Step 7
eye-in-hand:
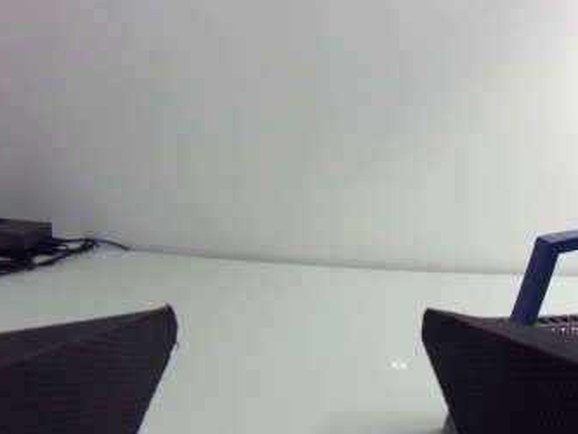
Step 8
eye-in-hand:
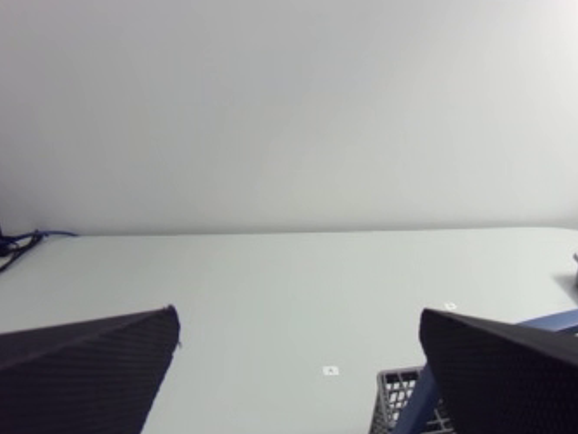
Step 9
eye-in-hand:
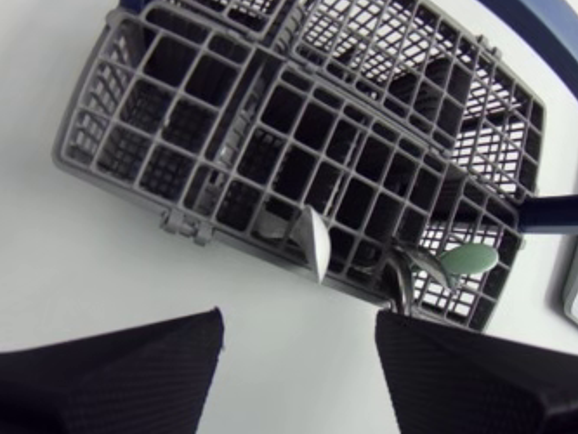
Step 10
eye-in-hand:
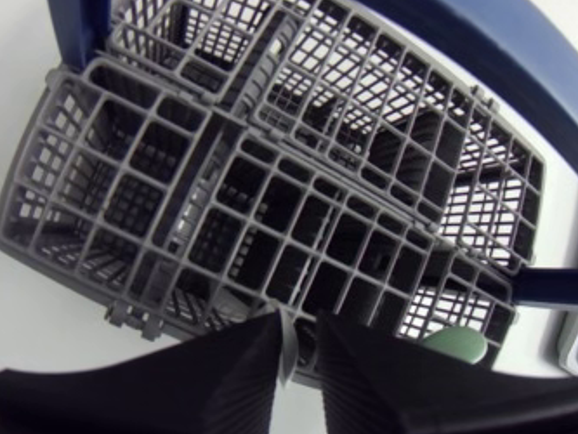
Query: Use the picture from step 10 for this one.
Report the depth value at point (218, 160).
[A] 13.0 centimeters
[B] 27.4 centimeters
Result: [A]
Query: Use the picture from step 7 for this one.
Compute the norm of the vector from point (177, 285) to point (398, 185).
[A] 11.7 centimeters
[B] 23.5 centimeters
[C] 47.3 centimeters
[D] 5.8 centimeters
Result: [C]
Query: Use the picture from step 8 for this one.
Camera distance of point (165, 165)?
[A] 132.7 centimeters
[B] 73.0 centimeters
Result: [B]
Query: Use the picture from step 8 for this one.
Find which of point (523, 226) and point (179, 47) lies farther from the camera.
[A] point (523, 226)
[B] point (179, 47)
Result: [A]
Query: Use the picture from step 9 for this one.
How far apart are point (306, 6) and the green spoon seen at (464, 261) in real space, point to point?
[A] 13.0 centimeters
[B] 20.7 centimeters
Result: [A]
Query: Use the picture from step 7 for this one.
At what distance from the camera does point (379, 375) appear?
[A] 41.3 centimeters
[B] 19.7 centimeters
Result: [A]
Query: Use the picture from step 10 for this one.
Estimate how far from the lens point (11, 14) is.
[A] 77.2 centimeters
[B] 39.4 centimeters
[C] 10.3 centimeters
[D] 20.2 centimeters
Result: [D]
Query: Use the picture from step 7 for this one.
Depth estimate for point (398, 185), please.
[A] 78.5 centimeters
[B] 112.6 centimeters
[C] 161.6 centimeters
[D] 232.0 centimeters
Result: [A]
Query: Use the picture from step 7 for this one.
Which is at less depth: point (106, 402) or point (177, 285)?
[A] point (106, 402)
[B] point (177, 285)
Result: [A]
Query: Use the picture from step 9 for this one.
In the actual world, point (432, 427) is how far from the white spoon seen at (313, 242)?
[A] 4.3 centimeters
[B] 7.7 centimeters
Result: [B]
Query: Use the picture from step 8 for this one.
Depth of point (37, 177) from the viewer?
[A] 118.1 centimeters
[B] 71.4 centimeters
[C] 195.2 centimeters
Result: [B]
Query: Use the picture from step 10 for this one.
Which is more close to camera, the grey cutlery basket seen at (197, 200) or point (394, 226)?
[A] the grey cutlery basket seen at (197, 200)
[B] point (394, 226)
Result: [A]
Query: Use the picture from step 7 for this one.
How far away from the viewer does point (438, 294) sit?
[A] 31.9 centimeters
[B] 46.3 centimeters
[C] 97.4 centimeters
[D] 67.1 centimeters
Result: [D]
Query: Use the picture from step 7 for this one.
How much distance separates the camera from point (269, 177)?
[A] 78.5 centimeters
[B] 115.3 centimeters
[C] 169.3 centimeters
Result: [A]
